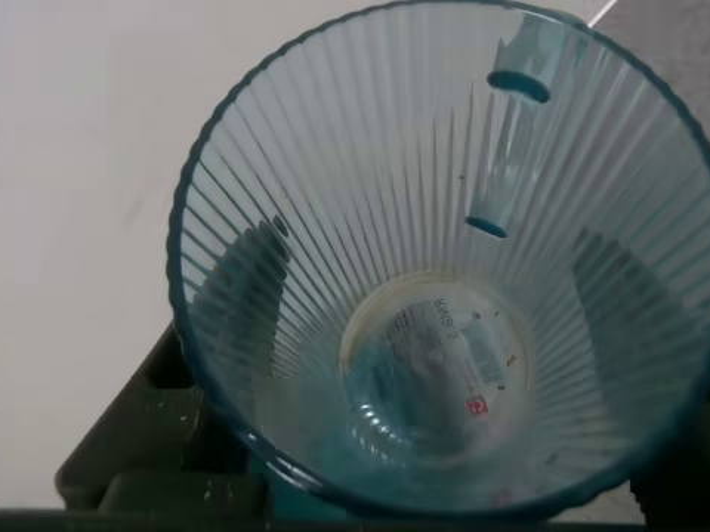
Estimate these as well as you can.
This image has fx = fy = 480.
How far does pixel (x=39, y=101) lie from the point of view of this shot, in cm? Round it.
About 41 cm.
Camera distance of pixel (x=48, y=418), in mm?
About 419 mm.
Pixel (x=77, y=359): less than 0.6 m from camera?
Yes.
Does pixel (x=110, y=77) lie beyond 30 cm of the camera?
Yes.
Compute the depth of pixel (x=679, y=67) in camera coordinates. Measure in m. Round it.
About 0.27 m.
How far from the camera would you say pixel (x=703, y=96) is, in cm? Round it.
About 26 cm.
